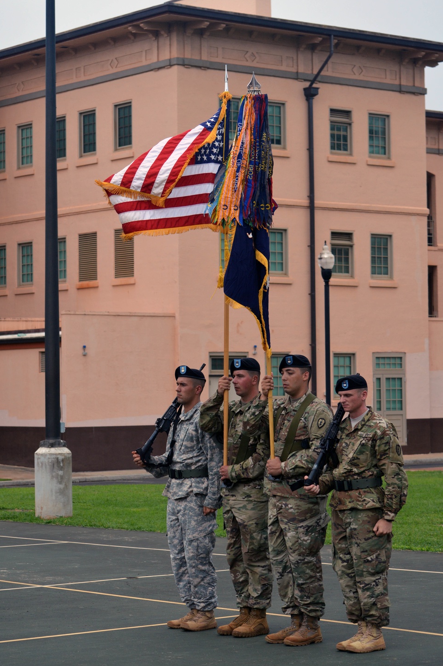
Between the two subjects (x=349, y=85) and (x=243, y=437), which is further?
(x=349, y=85)

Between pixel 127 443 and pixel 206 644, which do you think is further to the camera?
pixel 127 443

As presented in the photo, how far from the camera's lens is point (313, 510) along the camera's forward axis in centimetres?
895

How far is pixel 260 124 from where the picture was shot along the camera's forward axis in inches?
401

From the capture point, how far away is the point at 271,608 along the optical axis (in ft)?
34.3

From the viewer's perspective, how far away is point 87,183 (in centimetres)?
3427

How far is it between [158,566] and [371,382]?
22633 mm

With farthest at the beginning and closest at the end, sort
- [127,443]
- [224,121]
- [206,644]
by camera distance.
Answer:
[127,443]
[224,121]
[206,644]

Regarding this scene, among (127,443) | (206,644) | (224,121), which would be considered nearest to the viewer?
(206,644)

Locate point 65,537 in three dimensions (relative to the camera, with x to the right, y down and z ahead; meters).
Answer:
(-2.27, 2.97, 16.34)

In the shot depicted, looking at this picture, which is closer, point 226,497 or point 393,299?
point 226,497

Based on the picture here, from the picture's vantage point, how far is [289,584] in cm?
890

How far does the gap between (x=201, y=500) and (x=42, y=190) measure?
2717 cm

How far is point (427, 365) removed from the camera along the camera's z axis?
1436 inches

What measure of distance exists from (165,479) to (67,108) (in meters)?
12.9

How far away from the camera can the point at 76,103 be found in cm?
3470

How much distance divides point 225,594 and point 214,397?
263 cm

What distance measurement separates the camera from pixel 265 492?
9.14 metres

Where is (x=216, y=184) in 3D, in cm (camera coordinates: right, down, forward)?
(-5, -149, 1125)

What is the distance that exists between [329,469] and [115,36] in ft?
87.0

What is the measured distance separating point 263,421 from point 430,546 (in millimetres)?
6322

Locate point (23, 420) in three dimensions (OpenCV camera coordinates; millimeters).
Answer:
(-5557, 2473, 31606)

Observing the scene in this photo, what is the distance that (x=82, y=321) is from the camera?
99.4 ft
